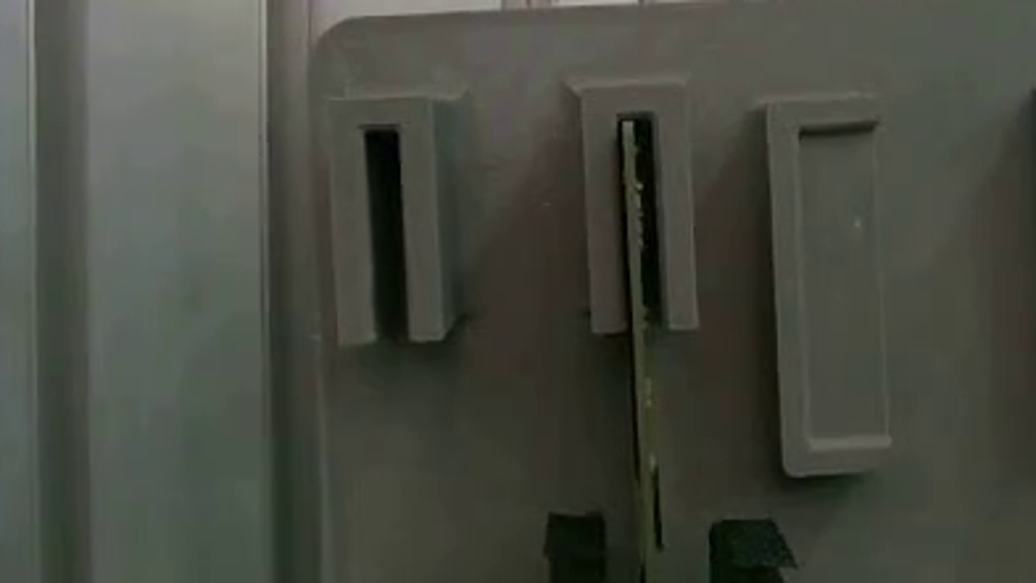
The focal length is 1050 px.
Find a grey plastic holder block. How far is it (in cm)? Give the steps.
Position in the image: (417, 127)
Endpoints: (333, 218), (452, 218)
Size in pixels = 452 - 333 = 119 px
True size ~ 1.7 cm
Depth = focal length * true size / size in pixels = 1050 * 1.7 / 119 = 15.0 cm
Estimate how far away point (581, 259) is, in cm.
16.9
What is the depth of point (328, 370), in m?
0.17
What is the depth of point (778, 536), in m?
0.14
